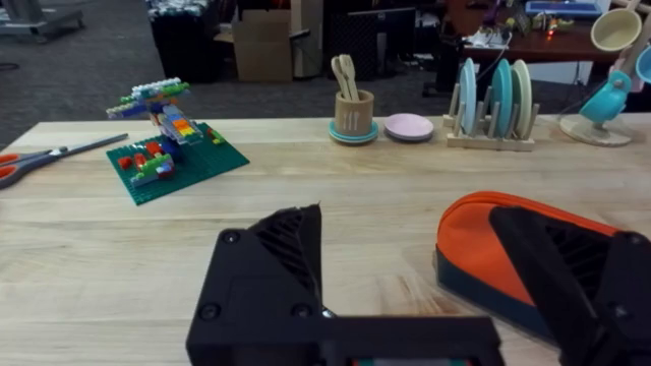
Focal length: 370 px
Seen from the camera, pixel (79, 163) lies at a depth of 1.8 ft.
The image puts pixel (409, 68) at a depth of 10.8 ft.
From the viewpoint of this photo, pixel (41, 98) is 9.5 ft away.
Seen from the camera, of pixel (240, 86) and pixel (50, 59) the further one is pixel (50, 59).
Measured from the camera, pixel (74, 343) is 1.0 ft away.
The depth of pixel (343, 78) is 1.9 ft.
